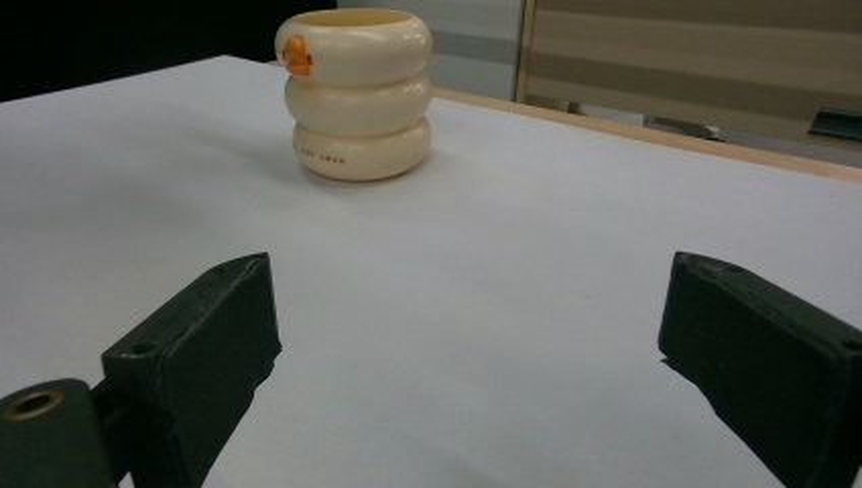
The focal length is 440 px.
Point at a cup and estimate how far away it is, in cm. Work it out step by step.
Location: (354, 90)
Edge pixels: (285, 96), (431, 92)
Span in the image = sqrt((431 - 285)^2 + (96 - 92)^2) = 146 px
Actual span ≈ 9.7 cm
Depth = focal length * actual span / span in the image = 440 * 9.7 / 146 = 29.2 cm
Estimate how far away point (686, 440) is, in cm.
15.1
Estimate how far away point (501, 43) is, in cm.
143.5
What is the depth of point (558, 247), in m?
0.246
